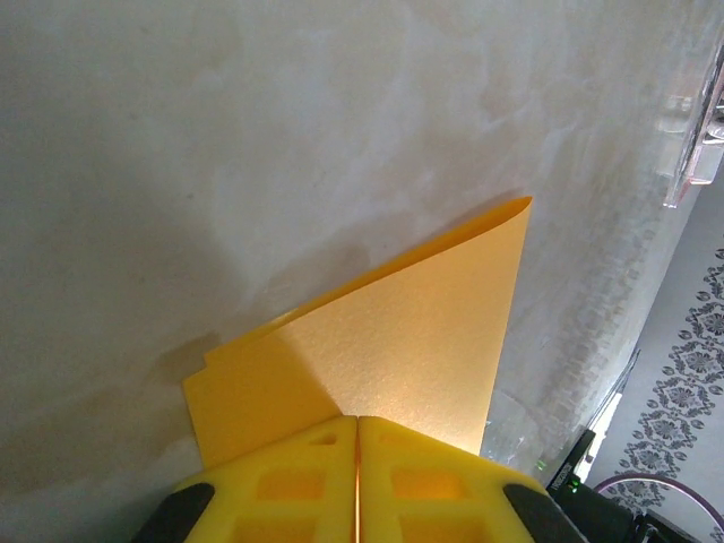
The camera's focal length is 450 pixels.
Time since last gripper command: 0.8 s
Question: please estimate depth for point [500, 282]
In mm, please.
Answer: approximately 126 millimetres

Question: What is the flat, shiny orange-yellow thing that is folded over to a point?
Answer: It looks like a folded sheet of paper.

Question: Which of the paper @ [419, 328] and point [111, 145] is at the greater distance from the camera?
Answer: the paper @ [419, 328]

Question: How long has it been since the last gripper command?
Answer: It has been 0.8 s since the last gripper command.

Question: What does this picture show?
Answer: A gripper with yellow fingers is at a folded sheet of orange-yellow paper on a pale, marbled surface, with some electronics and a patterned wall off to the right.

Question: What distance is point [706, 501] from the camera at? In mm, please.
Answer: approximately 620 millimetres

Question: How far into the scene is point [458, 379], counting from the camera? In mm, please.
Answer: approximately 128 millimetres

